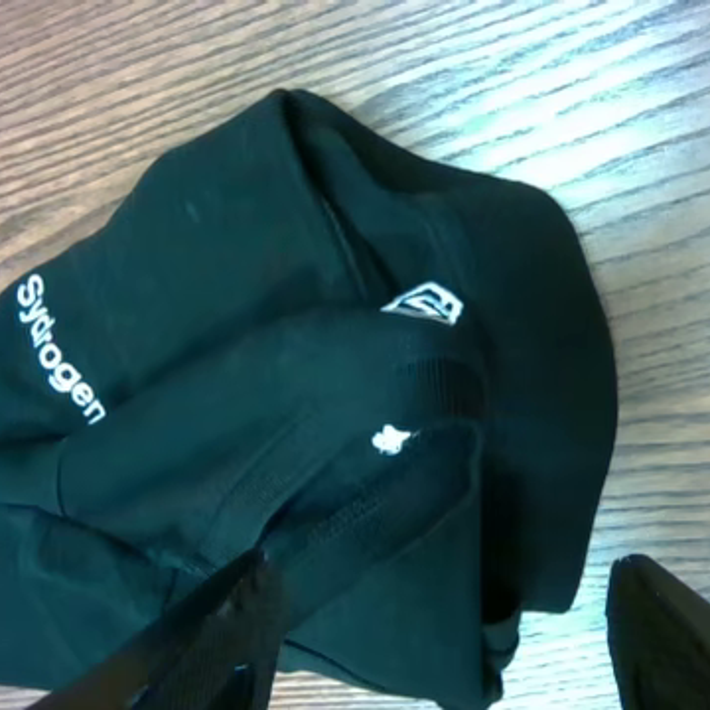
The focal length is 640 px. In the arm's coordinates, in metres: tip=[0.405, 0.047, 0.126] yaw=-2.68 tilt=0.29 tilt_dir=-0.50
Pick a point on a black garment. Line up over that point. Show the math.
Black garment: at (64, 460)
Going straight down, the gripper lands at: (502, 399)
Gap right in the image ≈ -0.160 m
Gap up in the image ≈ -0.031 m
Image right, in the arm's axes = (cos(yaw), sin(yaw)) = (cos(-2.68), sin(-2.68)) = (-0.895, -0.445)
Image up, in the arm's axes = (-sin(yaw), cos(yaw)) = (0.445, -0.895)
Move = gap right * image right + gap up * image up = -0.160 * (-0.895, -0.445) + (-0.031) * (0.445, -0.895) = (0.129, 0.099) m
New position = tip + move = (0.405, 0.047) + (0.129, 0.099) = (0.534, 0.146) m
Distance to move = sqrt(0.129^2 + 0.099^2) = 0.163 m
Lined up to begin with (within 0.02 m)? 0.163 >= 0.02, so no
